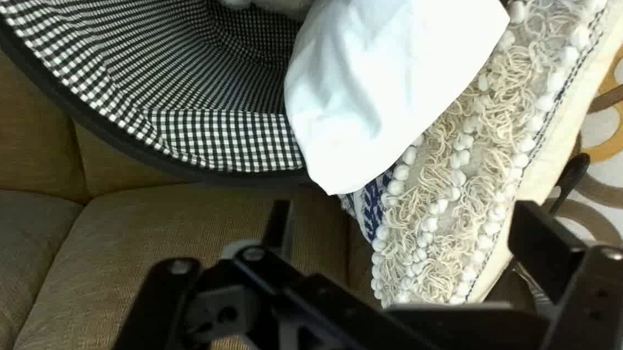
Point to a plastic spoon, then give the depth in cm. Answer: Not in view.
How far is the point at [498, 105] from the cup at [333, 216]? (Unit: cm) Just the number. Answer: Not in view.
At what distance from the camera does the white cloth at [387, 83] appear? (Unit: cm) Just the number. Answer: 31.7
